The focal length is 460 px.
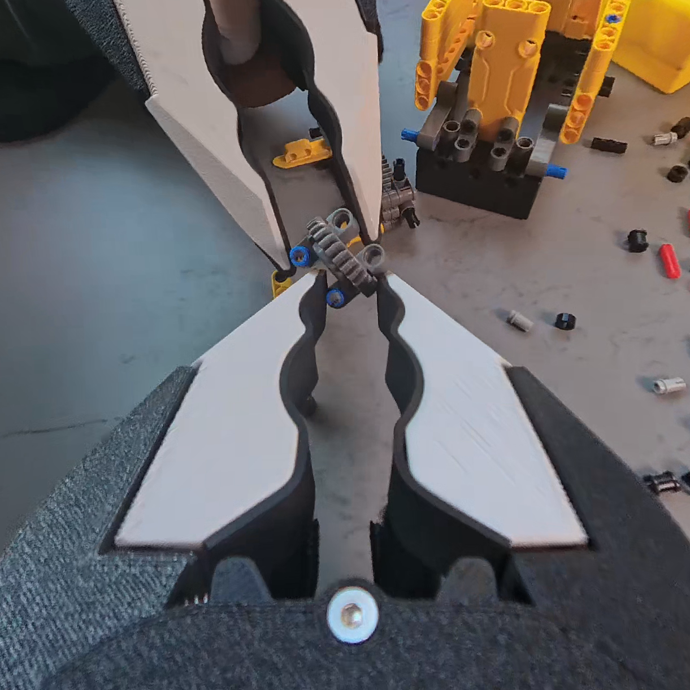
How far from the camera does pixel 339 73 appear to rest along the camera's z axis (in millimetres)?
136

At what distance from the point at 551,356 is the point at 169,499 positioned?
15.8 centimetres

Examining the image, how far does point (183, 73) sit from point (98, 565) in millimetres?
131

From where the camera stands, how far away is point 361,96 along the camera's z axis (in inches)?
5.40

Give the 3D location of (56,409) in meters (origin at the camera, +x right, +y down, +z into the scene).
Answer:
(-0.120, 0.026, 0.196)

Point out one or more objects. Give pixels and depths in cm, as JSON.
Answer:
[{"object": "yellow brick model", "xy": [513, 53], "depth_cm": 16.1}]

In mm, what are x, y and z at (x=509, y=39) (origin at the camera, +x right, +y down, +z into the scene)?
(60, -112, 157)

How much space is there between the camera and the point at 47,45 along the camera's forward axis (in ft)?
0.85

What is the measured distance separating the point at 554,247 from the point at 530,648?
0.613 feet

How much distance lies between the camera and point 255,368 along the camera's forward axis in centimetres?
9.5

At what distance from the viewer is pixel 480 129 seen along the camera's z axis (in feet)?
0.64

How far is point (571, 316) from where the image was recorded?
0.18 meters

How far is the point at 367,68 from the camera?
13.7 centimetres

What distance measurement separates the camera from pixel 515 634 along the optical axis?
51 mm
